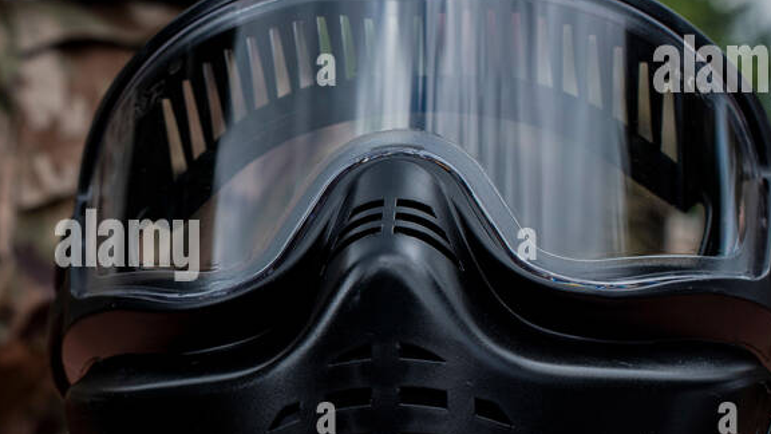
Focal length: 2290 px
How far off is the mask lens at (x=450, y=97) from the point at (x=382, y=377)? Approx. 8.2 centimetres.
Compute the depth of the black paintball mask in camera coordinates. Approx. 53.8 centimetres.
For this photo, is the point at (x=382, y=377) or the point at (x=109, y=185) closer to the camera? The point at (x=382, y=377).
please estimate depth for the mask lens Approx. 57.2 centimetres.
Compute the depth of the point at (x=238, y=411) in camera coordinates. Approx. 55.0 centimetres.
